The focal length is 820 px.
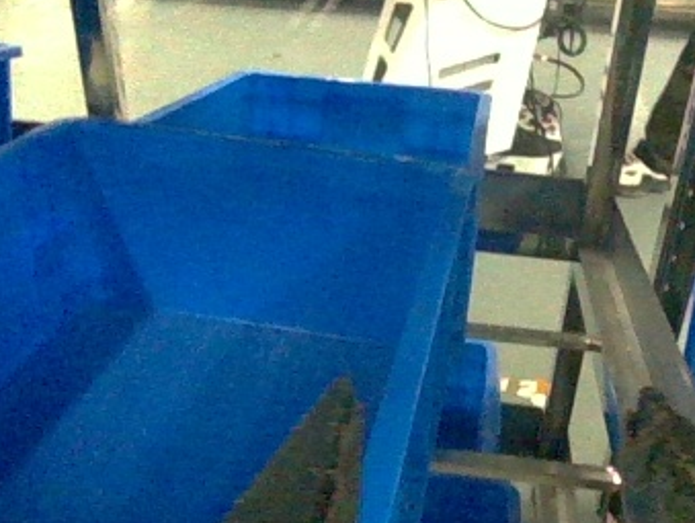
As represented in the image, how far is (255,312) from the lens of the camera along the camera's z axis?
69.9 cm

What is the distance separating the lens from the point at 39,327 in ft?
2.158

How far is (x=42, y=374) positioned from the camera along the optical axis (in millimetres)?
634

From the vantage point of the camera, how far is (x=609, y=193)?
3.279 feet

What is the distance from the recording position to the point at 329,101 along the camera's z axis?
3.486ft

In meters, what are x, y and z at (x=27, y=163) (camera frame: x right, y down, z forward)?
(-0.231, -0.072, 0.612)

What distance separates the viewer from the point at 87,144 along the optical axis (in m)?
0.661

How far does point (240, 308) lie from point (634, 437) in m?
0.619

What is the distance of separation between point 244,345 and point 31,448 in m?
0.177

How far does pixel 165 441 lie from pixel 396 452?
0.294 metres

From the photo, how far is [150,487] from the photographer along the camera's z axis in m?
0.542

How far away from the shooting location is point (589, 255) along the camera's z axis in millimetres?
1007

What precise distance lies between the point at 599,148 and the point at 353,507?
0.918 meters

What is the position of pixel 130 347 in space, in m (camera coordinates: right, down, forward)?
(-0.171, 0.068, 0.672)

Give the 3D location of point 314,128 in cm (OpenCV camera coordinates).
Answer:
(-4.2, -17.4, 107.2)

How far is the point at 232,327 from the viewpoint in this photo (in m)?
0.700

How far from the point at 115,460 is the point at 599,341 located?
0.476 metres
